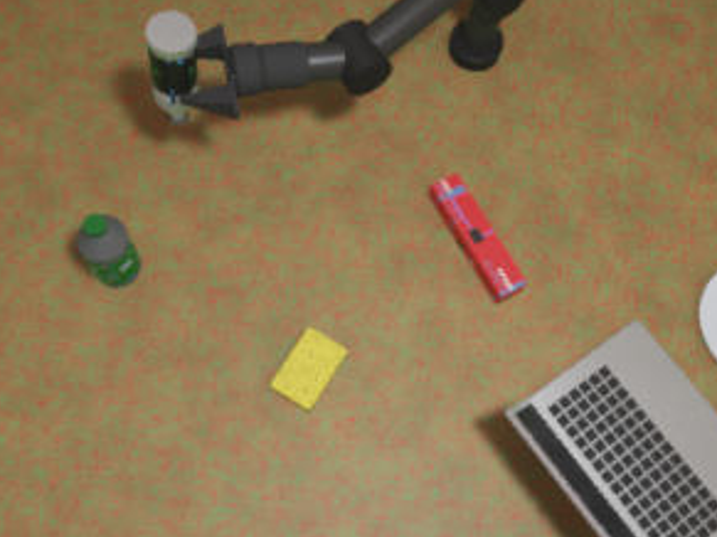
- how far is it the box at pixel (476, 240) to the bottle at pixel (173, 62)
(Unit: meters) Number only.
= 0.52
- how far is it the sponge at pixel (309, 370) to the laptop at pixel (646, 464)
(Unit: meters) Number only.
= 0.49
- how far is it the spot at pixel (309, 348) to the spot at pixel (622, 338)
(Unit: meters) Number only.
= 0.46
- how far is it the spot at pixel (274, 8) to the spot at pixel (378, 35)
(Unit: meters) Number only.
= 0.40
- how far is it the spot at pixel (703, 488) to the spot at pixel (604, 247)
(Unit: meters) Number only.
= 0.38
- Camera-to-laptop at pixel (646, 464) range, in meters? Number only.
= 1.21
